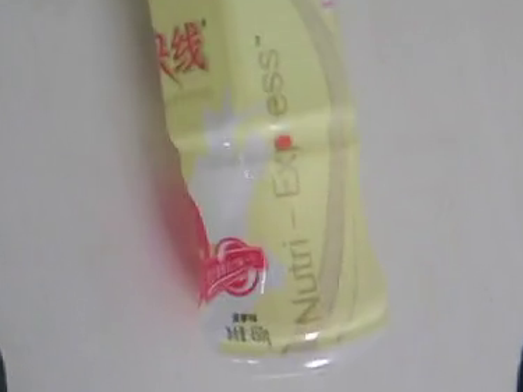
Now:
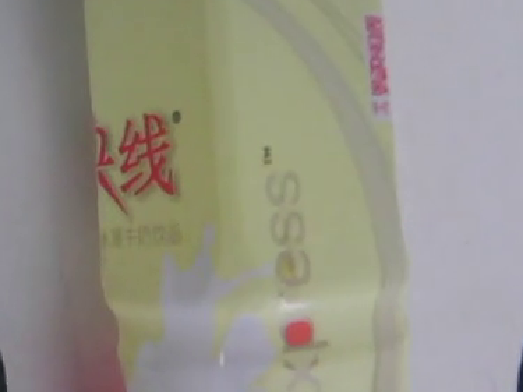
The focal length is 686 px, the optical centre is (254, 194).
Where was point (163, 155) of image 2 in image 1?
[198, 47]
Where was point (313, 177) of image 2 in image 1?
[285, 51]
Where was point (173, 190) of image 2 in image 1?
[205, 67]
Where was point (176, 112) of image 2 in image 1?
[203, 19]
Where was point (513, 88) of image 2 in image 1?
out of view
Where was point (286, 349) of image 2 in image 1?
[276, 151]
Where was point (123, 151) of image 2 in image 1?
[173, 47]
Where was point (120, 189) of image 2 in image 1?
[174, 70]
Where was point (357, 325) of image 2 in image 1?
[318, 137]
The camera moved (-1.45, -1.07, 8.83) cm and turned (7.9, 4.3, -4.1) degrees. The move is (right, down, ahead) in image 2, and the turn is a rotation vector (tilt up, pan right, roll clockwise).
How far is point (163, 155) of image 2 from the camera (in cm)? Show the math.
In image 1: (198, 47)
Lens distortion: small
With the camera's turn undone = (198, 47) rotated by (-7.9, -4.3, 4.1) degrees = (155, 137)
Shift in y = 137 − 155 = -18 px
Pixels from centre = 137 − 194 = -57 px
Depth = (focal length × move down − pixels from centre × move ahead) ÷ shift = (686 × (-1.07) − (-57) × 8.83) ÷ (-18) = (-734.02 − (-503.31)) ÷ (-18) = -230.71 ÷ (-18) = 12.8 cm
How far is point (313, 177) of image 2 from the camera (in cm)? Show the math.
In image 1: (285, 51)
Lens distortion: small
With the camera's turn undone = (285, 51) rotated by (-7.9, -4.3, 4.1) degrees = (240, 148)
Shift in x = 240 − 313 = -73 px
Pixels from centre = 240 − 254 = -14 px
Depth = (focal length × move right − pixels from centre × move ahead) ÷ shift = (686 × (-1.45) − (-14) × 8.83) ÷ (-73) = (-994.7 − (-123.62)) ÷ (-73) = -871.08 ÷ (-73) = 11.9 cm
